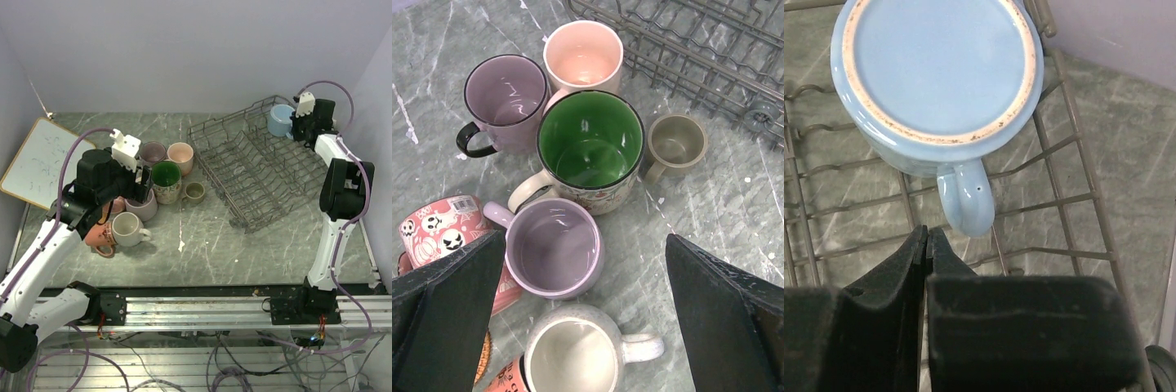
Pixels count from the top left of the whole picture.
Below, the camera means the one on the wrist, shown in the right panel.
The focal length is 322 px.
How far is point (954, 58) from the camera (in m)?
0.15
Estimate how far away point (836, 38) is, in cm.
14.4
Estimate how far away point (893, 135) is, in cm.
14.2
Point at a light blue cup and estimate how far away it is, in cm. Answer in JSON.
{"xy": [936, 73], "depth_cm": 14.8}
